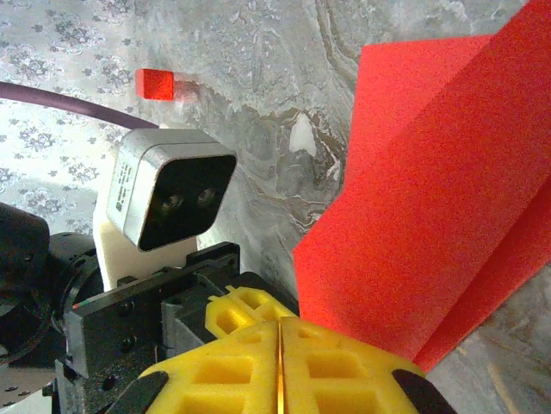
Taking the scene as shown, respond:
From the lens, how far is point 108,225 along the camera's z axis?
0.449ft

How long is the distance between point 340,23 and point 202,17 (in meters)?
0.17

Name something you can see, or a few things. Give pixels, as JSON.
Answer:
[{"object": "paper", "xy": [430, 216]}]

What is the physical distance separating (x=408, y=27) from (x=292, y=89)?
6.5 cm

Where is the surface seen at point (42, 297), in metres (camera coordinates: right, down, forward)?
(-0.127, 0.049, 0.180)

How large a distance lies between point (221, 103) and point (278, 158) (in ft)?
0.29

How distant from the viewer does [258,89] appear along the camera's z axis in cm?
18.3

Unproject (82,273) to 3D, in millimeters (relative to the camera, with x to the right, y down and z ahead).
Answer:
(-101, 35, 174)

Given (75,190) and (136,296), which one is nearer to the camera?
(136,296)

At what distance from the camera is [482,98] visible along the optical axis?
68mm

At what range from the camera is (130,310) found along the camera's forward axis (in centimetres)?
13.0

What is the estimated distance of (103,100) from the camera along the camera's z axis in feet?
1.96

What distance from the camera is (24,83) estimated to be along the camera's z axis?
1.765ft

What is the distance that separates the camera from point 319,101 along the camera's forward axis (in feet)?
0.45

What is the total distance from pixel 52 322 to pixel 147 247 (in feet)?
0.33

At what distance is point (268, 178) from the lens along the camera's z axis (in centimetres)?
18.0

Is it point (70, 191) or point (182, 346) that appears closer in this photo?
point (182, 346)

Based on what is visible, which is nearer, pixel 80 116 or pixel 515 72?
pixel 515 72
